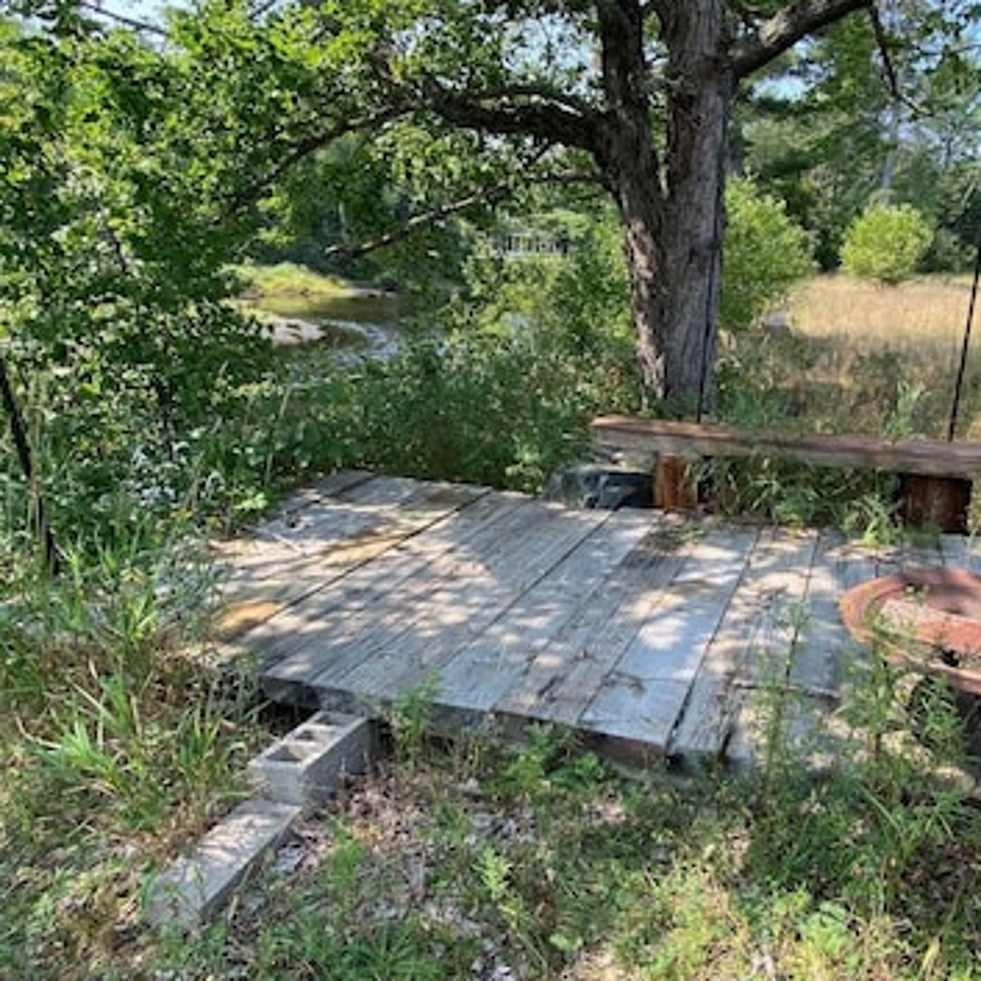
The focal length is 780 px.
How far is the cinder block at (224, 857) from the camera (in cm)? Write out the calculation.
Edge pixels: (154, 927), (286, 803)
True size ~ 41.7 cm
Size in pixels = sqrt((286 - 154)**2 + (927 - 803)**2) = 181 px
Distance = focal length * true size / size in pixels = 780 * 41.7 / 181 = 179.7 cm
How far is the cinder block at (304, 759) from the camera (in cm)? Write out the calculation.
Edge pixels: (259, 796), (373, 721)
True size ~ 37.2 cm
Size in pixels = sqrt((373 - 259)**2 + (796 - 721)**2) = 136 px
Distance = focal length * true size / size in pixels = 780 * 37.2 / 136 = 213.4 cm
